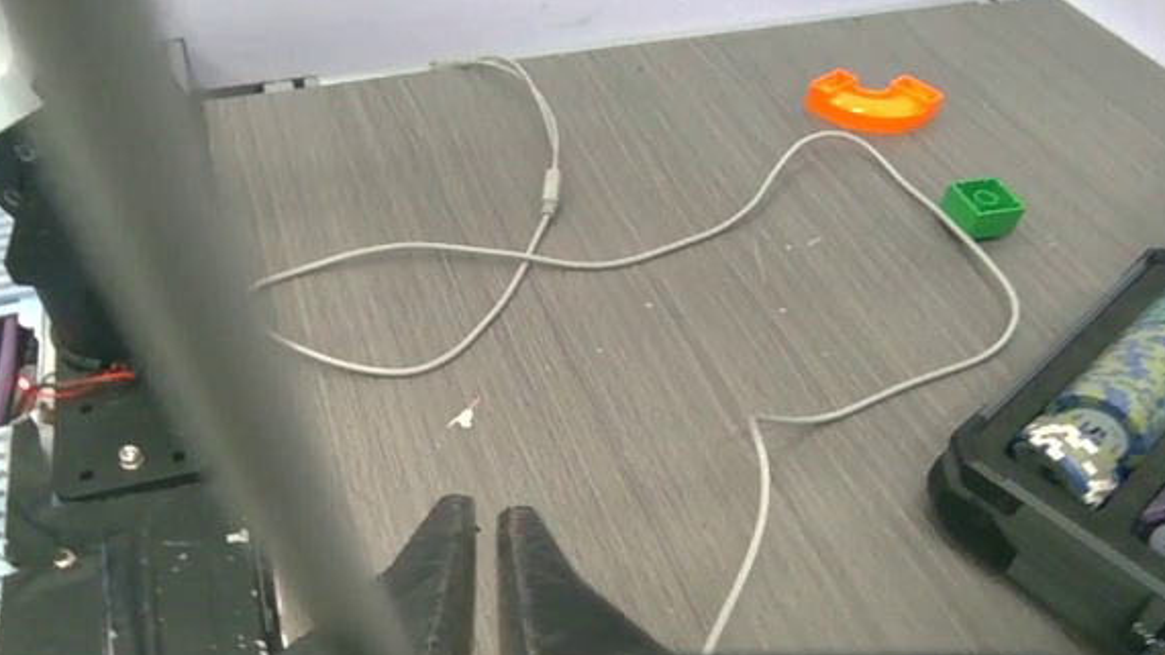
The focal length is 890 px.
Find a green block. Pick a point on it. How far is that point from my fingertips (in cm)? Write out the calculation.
Where the fingertips would meet: at (481, 524), depth: about 14.9 cm
Green block: at (982, 203), depth: about 51.4 cm
Ahead = object depth - fingertip depth = 51.4 - 14.9 = 36.5 cm
Right of the fingertips: about 28.6 cm
Down from the fingertips: about -14.3 cm
Straight-line distance = sqrt(ahead^2 + right^2 + down^2) = sqrt(36.5^2 + 28.6^2 + (-14.3)^2) = 48.5 cm
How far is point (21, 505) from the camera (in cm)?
38.3
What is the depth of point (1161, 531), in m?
0.33
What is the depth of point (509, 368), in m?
0.45
